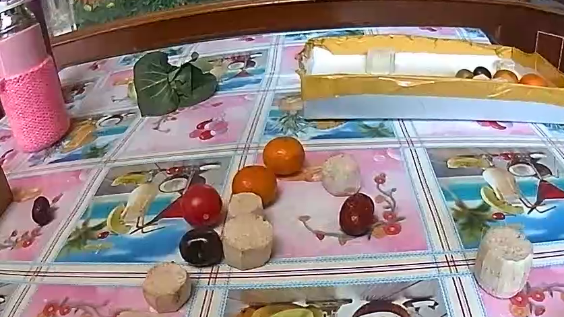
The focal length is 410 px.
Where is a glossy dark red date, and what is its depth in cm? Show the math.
Position in the image: (356, 213)
Edge pixels: (357, 194), (357, 237)
Size in the image = 237 - 194 = 43 px
Physical size ~ 2.8 cm
Distance from the camera = focal length * physical size / size in the image = 410 * 2.8 / 43 = 26.7 cm
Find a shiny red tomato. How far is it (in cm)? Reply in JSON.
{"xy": [201, 204], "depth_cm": 26.7}
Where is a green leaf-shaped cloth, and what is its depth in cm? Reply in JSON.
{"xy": [173, 80], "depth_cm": 45.6}
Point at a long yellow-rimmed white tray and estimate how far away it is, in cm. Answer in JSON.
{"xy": [441, 97], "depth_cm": 38.2}
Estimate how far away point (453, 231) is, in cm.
27.0
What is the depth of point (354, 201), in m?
0.271
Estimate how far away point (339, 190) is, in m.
0.301
